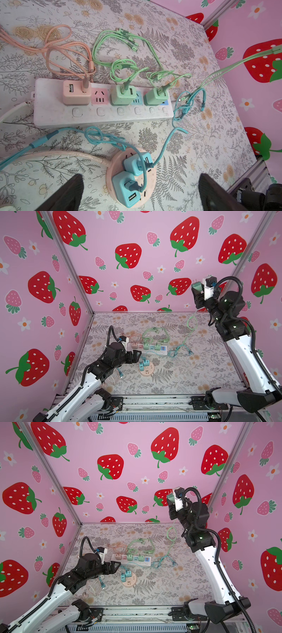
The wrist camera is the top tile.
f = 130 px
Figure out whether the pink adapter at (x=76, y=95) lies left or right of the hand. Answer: left
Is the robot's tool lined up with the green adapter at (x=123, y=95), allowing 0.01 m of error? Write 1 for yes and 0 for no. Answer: 0
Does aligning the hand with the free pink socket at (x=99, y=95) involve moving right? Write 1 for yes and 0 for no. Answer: 0
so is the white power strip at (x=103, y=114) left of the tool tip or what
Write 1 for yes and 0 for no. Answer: 1
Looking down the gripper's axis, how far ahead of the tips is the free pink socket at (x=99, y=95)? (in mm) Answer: Something like 183 mm.
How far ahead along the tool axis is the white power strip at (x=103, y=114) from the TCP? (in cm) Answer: Around 15.9 cm to go.
